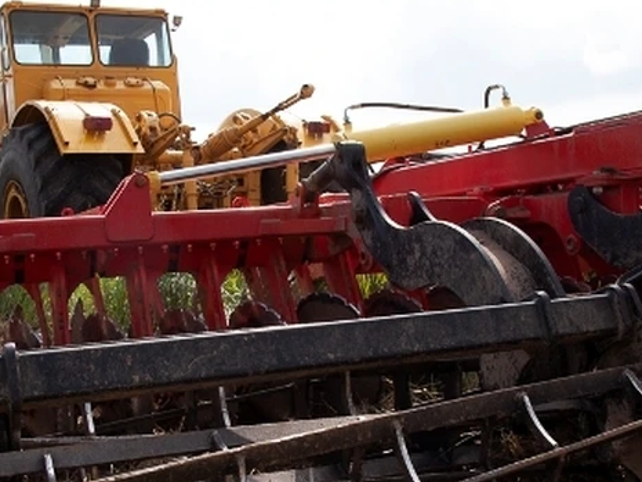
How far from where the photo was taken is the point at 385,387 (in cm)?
442

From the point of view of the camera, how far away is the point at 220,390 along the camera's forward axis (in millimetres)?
2892

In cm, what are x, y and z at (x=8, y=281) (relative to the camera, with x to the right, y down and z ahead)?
(-123, 16, 428)

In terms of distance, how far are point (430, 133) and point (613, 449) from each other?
125 inches

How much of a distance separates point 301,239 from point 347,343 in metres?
1.95

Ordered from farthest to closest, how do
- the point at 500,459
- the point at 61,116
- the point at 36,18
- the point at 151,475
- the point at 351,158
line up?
the point at 36,18 → the point at 61,116 → the point at 351,158 → the point at 500,459 → the point at 151,475

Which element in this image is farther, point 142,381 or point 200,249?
point 200,249

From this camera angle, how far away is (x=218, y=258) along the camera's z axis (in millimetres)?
4480

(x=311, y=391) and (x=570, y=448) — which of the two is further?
(x=311, y=391)

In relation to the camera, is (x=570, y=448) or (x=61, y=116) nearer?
(x=570, y=448)

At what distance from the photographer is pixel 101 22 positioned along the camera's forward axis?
30.4ft

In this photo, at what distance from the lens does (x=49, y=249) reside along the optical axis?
398 cm

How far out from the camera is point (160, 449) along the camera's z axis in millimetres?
2481

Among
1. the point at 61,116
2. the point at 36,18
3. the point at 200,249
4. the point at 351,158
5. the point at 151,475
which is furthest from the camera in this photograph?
the point at 36,18

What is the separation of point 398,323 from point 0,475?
101 centimetres

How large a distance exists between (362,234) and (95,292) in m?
1.46

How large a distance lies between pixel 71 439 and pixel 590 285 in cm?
271

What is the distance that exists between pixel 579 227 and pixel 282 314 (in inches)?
48.9

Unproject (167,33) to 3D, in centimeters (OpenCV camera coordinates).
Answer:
(-133, -179, 958)

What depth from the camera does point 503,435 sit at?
3.38 m

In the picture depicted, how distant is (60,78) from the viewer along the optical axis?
8979mm

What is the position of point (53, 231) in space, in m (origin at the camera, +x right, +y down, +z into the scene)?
(-0.98, -0.04, 3.98)

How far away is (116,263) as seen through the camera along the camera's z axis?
4332 millimetres
